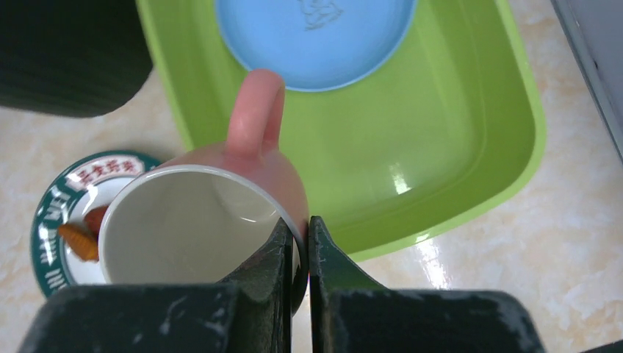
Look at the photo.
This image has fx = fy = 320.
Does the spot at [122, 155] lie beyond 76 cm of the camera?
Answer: no
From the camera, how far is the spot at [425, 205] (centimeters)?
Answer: Roughly 30.5 cm from the viewpoint.
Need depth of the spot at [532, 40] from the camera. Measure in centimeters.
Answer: It's roughly 32.0 cm from the lens.
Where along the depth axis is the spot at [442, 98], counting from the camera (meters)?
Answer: It's roughly 0.324 m from the lens.
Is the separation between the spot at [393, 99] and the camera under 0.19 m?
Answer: no
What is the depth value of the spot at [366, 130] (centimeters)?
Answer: Roughly 33.0 cm.
